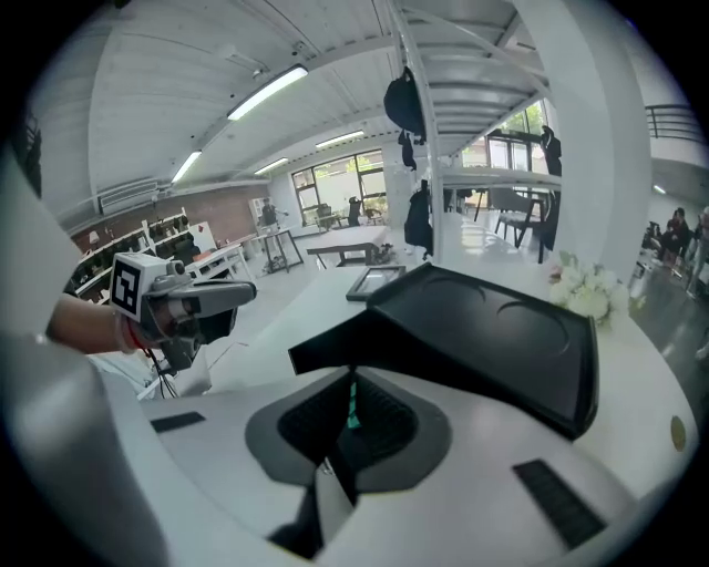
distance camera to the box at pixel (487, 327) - 5.6 inches
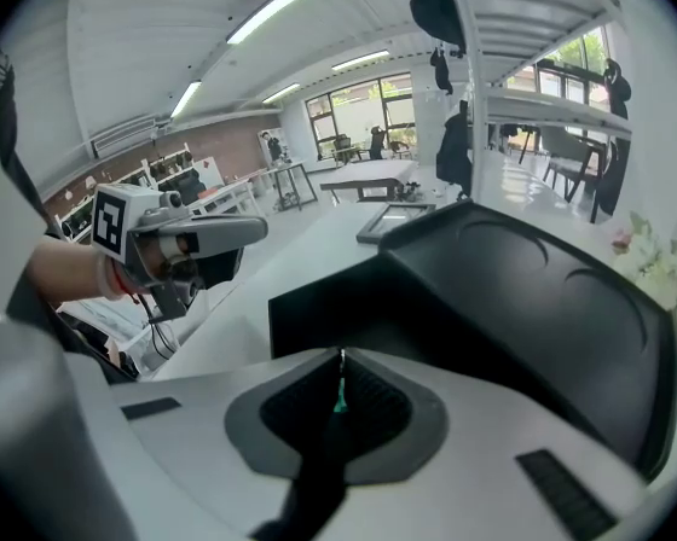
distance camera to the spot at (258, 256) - 81.0 inches
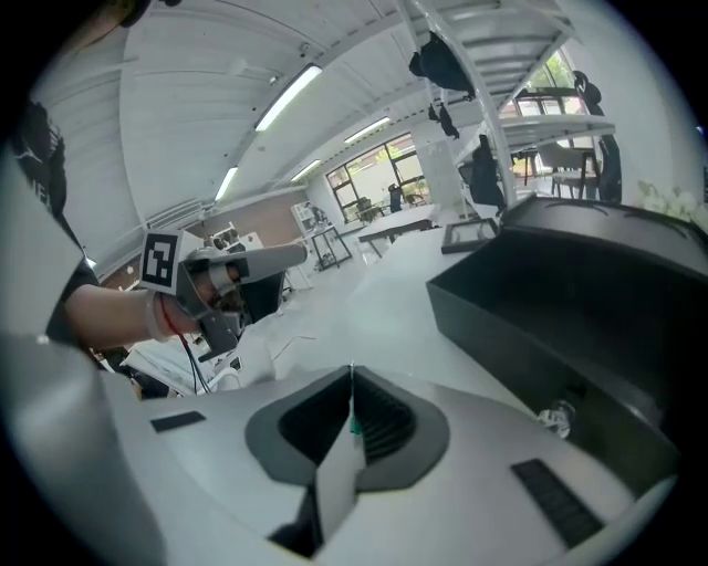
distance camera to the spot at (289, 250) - 7.1 inches
